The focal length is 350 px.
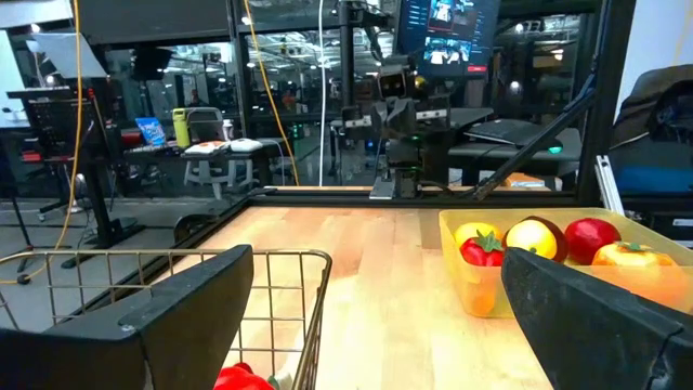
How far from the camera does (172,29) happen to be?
3.088 m

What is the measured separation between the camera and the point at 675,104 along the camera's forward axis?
42.67 inches

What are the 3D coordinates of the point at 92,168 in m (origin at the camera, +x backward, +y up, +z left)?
(-2.223, 0.194, 1.648)

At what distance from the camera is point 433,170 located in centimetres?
109.6

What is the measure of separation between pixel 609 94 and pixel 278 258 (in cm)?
67.8

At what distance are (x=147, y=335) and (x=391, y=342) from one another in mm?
337

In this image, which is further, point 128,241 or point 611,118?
point 128,241

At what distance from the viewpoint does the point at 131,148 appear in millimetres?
2083

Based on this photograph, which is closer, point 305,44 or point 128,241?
point 128,241

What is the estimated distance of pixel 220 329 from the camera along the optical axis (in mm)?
83

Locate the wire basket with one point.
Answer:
[283, 293]

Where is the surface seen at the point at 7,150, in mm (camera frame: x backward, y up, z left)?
(-3131, 438, 3089)

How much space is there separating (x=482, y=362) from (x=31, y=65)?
3906 mm

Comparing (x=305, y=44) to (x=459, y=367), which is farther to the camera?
(x=305, y=44)

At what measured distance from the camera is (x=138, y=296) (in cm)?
6.8

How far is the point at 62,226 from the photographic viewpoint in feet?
9.391

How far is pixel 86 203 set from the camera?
2895mm

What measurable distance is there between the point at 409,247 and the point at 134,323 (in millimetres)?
534
